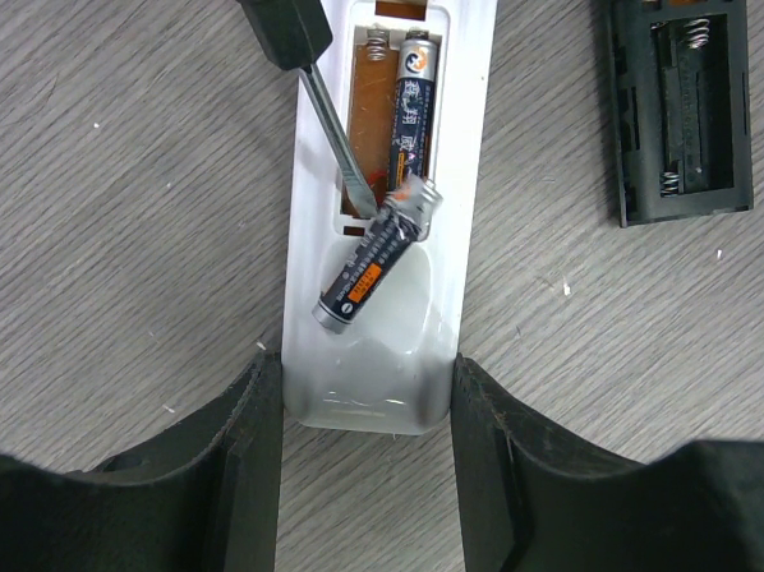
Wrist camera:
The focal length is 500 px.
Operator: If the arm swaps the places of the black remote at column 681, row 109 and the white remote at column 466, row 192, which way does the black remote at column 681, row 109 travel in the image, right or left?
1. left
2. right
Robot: 1
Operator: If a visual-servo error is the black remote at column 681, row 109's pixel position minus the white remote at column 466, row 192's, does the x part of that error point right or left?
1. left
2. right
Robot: 2
